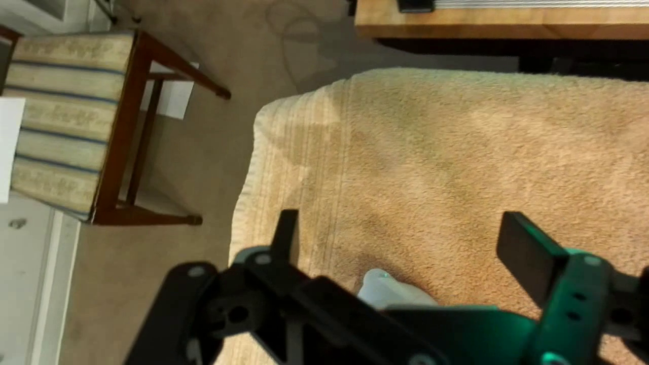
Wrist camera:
The distance from the camera to the surface at (379, 65) comes out to 114.9 cm.
Looking through the camera, the surface at (489, 133) is about 33.3 cm away.
The surface at (79, 35) lies at roughly 96.4 cm from the camera.
The surface at (117, 281) lies at roughly 138.1 cm from the camera.
Depth-wise, of the surface at (221, 56) and the surface at (134, 69), the nearer is the surface at (134, 69).
